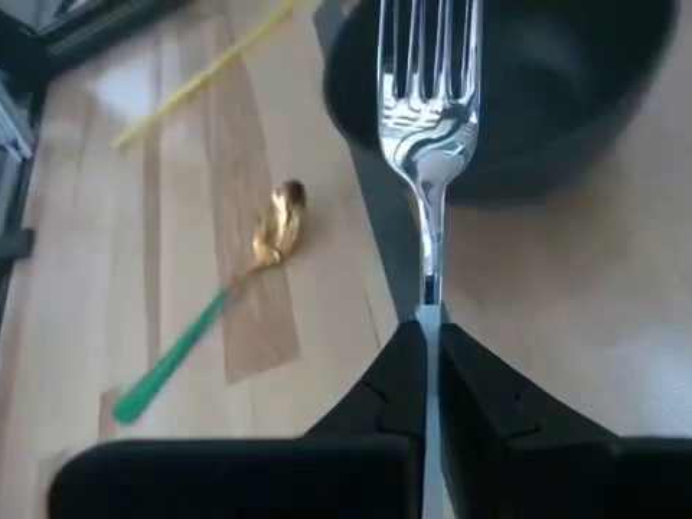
Q: Which one is farther, camera-wise: the bowl located at (557, 87) or the fork located at (427, 100)?
A: bowl
Q: So how far away from us is the spot at pixel (95, 94) in this picture in centimeters?
A: 46.6
Q: the depth at the spot at pixel (7, 400) in centimeters?
A: 32.2
Q: Tell me the distance from the viewpoint to the spot at pixel (356, 71). (in centimeters)
A: 22.7
Q: How much distance separates the camera from the spot at pixel (599, 257) in centimeters?
A: 20.4
